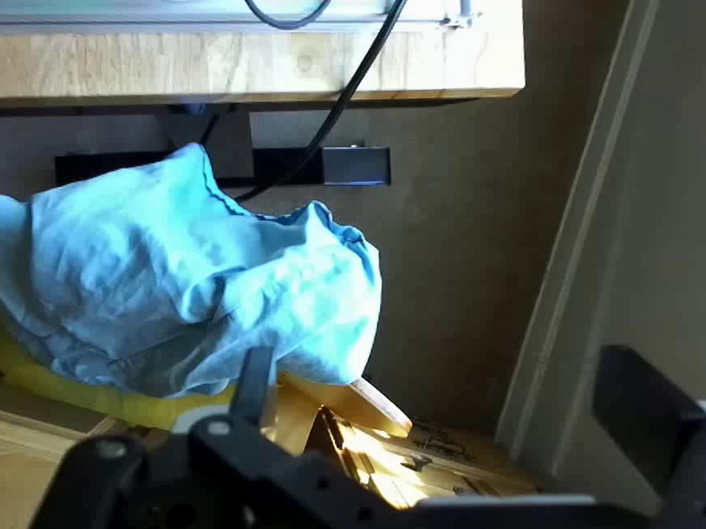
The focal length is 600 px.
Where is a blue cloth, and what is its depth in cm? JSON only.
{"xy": [145, 279], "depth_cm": 49.6}
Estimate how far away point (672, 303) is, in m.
0.866
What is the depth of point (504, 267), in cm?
127.0
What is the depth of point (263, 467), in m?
0.097
